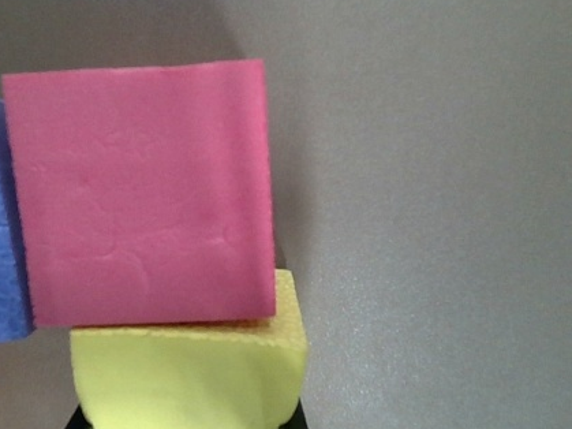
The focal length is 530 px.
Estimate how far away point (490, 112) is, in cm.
17.4
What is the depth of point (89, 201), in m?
0.121
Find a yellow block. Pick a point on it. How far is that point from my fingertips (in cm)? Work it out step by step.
Where the fingertips would meet: at (192, 409), depth ≈ 16.4 cm
Yellow block: at (186, 405), depth ≈ 12.8 cm
Ahead = object depth - fingertip depth = 12.8 - 16.4 = -3.6 cm
Right of the fingertips ≈ 0.1 cm
Down from the fingertips ≈ -1.4 cm
Total distance = √(ahead² + right² + down²) = √((-3.6)² + 0.1² + (-1.4)²) = 3.9 cm
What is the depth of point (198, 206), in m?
0.121
